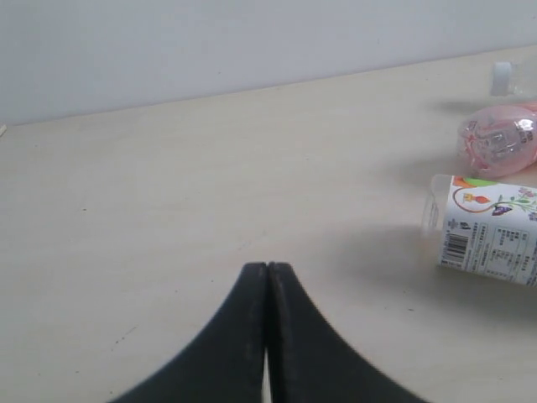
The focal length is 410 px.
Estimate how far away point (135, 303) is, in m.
0.343
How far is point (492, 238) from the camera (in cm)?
28.9
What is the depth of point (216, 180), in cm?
47.2
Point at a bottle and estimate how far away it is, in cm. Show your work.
Position in the image: (480, 222)
Opposite edges: (475, 273), (490, 181)
Apparent span = √((490 − 475)² + (273 − 181)²) = 93 px
Actual span ≈ 6.8 cm
Distance = focal length × actual span ÷ apparent span = 410 × 6.8 ÷ 93 = 30.0 cm
